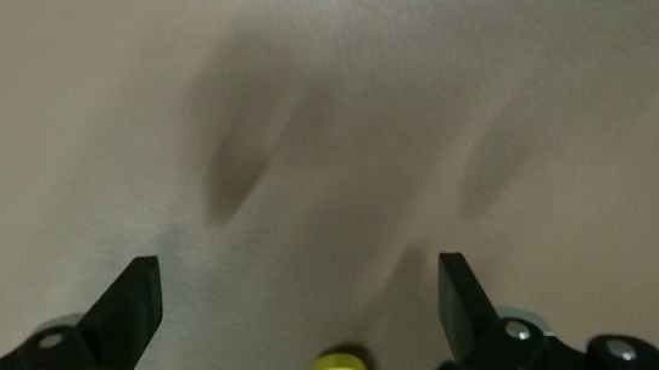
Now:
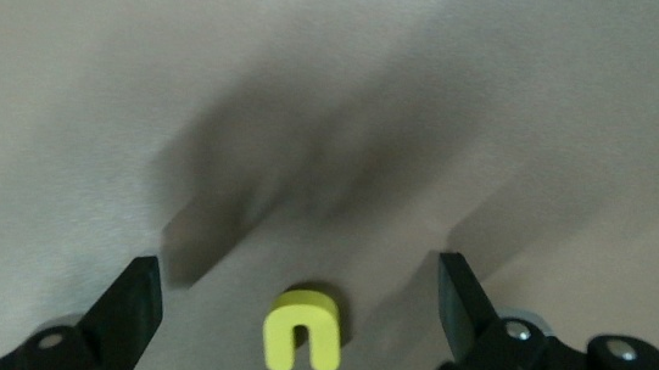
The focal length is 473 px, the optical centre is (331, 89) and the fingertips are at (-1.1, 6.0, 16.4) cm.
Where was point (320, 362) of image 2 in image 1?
out of view
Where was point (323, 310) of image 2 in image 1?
[351, 369]
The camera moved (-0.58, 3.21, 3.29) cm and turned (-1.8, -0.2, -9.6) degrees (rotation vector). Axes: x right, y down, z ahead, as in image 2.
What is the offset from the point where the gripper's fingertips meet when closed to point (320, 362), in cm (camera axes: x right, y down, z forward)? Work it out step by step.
Match in image 1: out of view, so can't triangulate
Estimated depth: about 14.6 cm
Right of the camera = (x - centre x) * depth / focal length = (320 - 331) * 14.6 / 473 = -0.3 cm
Down from the camera = (y - centre y) * depth / focal length = (362 - 89) * 14.6 / 473 = 8.4 cm
Offset = (right, down, depth) - fingertips = (-0.3, 8.4, 14.6) - (-1.1, 6.0, 16.4) = (0.8, 2.4, -1.8) cm
Is that point where the fingertips would close? no
